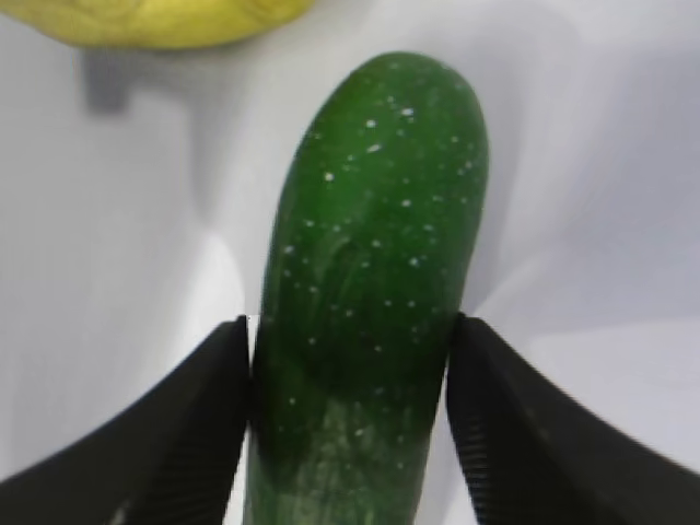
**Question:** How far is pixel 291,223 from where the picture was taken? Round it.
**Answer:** Depth: 10 centimetres.

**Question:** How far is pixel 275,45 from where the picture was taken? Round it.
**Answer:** Depth: 13 centimetres.

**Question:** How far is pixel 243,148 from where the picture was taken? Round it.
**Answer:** Depth: 14 centimetres.

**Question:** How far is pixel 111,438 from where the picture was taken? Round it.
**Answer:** Depth: 8 centimetres.

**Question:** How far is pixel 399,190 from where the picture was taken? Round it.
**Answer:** Depth: 10 centimetres.

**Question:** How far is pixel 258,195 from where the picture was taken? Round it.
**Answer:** Depth: 14 centimetres.

